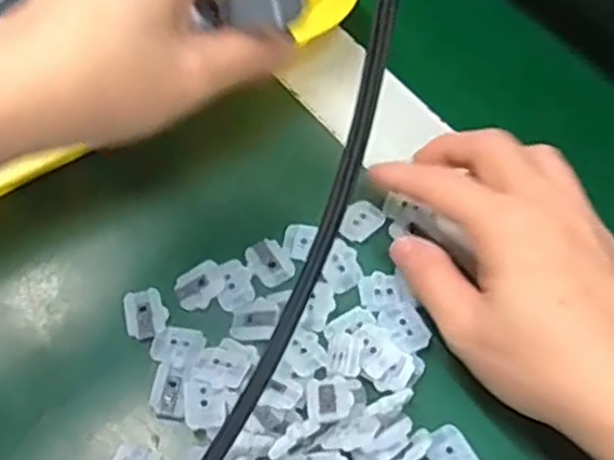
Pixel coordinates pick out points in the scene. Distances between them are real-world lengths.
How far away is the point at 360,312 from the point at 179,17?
140mm

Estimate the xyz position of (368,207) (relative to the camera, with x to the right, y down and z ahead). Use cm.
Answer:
(2.8, -1.0, 34.0)

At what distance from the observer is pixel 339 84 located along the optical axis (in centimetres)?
38.8

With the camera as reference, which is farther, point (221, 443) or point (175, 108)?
point (175, 108)

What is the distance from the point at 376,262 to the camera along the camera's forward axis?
1.062ft

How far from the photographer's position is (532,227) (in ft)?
0.857

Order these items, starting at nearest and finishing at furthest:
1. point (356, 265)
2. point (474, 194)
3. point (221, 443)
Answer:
point (221, 443) < point (474, 194) < point (356, 265)

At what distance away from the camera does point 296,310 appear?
207mm

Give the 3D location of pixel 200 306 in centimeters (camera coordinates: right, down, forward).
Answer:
(-4.5, 3.2, 31.4)

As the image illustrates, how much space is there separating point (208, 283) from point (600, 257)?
154mm

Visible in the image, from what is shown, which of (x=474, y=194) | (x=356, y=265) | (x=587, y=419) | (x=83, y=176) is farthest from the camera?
(x=83, y=176)

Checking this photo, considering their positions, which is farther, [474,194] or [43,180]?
[43,180]

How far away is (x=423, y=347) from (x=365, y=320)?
0.025 metres

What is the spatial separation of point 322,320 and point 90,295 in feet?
0.381

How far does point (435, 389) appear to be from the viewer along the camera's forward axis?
300 millimetres

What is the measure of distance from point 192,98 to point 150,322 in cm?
10.7

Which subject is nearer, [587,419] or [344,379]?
[587,419]

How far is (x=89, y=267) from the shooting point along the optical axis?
353 mm

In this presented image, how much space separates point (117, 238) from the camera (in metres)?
0.359

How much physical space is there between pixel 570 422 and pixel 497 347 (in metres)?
0.033

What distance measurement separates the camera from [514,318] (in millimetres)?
254

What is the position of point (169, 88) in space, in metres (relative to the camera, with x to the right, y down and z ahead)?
(-0.044, -0.046, 0.239)

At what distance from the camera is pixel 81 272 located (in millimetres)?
351
